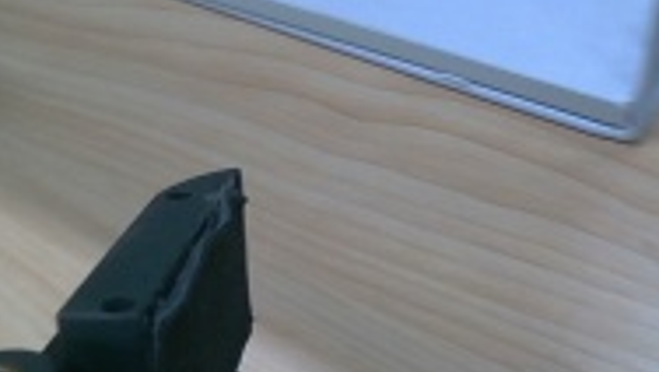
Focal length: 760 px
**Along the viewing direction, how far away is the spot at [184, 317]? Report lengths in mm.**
Roughly 76 millimetres.

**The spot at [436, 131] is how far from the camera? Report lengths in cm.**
Roughly 23.2 centimetres.

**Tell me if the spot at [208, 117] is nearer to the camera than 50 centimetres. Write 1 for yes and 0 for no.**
1

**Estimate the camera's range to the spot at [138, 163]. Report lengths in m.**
Roughly 0.244 metres.

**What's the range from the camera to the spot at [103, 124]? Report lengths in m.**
Roughly 0.257 metres.

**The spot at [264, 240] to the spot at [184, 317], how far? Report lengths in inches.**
Roughly 5.6 inches.

